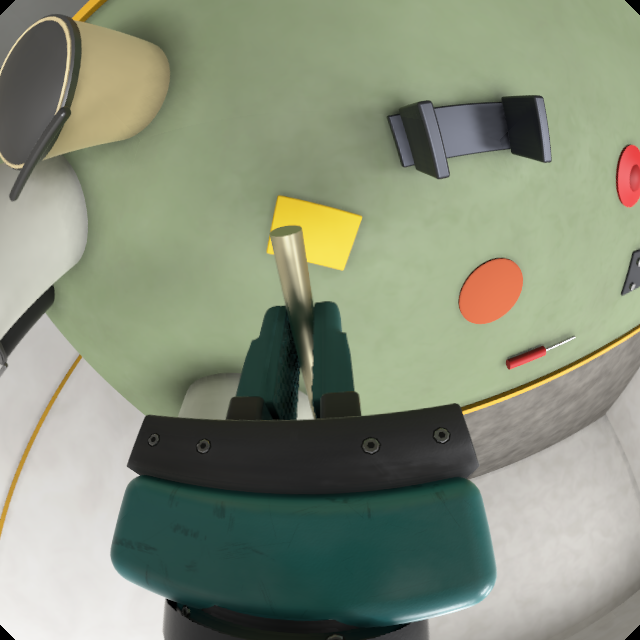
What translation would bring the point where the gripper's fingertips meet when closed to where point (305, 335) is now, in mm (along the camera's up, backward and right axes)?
(0, 13, 0)

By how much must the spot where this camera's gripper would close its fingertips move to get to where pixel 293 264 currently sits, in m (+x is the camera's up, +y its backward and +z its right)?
(0.027, 0.035, -0.003)

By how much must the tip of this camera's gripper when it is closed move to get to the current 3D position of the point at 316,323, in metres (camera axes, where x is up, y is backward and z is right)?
(0.006, 0.024, 0.005)

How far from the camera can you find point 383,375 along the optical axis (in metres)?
0.385

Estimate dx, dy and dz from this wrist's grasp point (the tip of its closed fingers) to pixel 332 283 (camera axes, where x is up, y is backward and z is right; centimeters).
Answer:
(4.7, -15.6, 2.0)

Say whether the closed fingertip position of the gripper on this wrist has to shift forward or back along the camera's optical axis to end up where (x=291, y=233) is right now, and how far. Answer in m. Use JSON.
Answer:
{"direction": "back", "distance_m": 0.041}

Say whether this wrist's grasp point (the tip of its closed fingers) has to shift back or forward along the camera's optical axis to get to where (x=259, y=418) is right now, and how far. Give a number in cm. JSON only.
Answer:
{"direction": "back", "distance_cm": 5.7}

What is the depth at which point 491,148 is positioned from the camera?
0.178 metres

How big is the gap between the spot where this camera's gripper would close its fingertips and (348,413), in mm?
65

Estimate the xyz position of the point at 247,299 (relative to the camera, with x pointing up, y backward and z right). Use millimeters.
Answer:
(24, -299, -84)

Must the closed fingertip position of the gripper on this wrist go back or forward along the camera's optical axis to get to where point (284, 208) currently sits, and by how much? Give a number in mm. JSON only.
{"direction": "forward", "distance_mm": 99}

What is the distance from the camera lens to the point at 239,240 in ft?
0.832

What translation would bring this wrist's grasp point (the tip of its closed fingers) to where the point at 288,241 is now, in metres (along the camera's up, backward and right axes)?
(0.034, 0.041, -0.005)

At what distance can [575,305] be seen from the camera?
298mm

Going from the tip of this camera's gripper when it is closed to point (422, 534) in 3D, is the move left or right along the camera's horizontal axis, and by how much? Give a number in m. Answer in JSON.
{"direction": "right", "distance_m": 0.027}

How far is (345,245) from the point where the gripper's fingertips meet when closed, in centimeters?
15.0

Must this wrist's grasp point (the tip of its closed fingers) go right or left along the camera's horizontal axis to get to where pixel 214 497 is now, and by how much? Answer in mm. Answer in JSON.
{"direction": "left", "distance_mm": 18}

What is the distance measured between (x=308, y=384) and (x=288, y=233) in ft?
0.272
